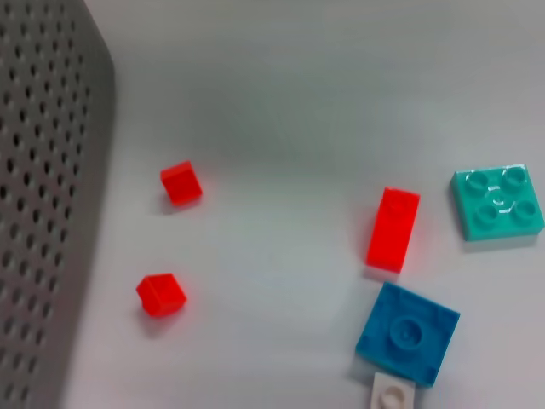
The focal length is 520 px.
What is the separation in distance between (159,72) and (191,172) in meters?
0.078

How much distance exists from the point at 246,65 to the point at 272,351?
154mm

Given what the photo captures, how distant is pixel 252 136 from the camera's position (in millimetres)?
265

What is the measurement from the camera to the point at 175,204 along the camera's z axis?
9.82 inches

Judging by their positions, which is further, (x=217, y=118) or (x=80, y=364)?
(x=217, y=118)

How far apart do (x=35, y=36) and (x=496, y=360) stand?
8.62 inches

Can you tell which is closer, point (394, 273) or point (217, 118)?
point (394, 273)

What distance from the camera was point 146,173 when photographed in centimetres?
26.4

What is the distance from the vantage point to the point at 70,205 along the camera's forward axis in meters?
0.215

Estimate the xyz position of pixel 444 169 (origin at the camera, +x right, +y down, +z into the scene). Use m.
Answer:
(0.083, -0.018, 0.245)

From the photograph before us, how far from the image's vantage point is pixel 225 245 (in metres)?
0.243

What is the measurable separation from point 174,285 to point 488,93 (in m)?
0.178

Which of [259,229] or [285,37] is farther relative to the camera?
[285,37]

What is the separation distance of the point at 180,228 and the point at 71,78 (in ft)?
0.269

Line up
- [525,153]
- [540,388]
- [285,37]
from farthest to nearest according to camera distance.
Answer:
[285,37] > [525,153] > [540,388]

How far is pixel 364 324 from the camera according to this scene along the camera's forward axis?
221 mm

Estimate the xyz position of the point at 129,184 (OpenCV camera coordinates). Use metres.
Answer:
(-0.069, -0.012, 0.263)

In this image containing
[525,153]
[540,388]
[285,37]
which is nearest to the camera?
[540,388]

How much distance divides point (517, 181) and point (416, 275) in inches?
2.37

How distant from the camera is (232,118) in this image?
272 millimetres

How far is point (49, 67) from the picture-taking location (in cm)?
21.0

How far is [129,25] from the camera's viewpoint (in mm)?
306

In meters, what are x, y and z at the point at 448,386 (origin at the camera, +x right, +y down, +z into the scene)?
(0.072, 0.071, 0.207)
